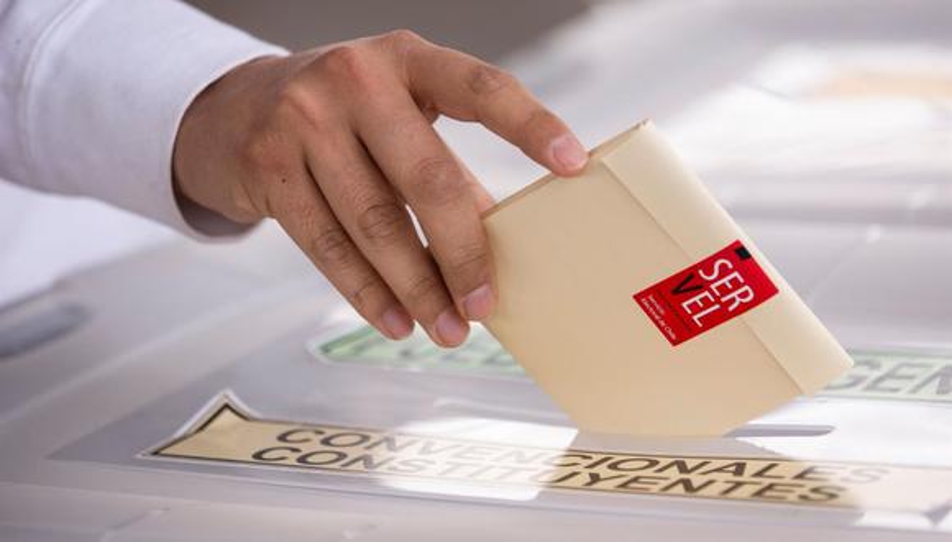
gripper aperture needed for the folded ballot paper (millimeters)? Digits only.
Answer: 93
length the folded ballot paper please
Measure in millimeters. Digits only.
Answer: 130
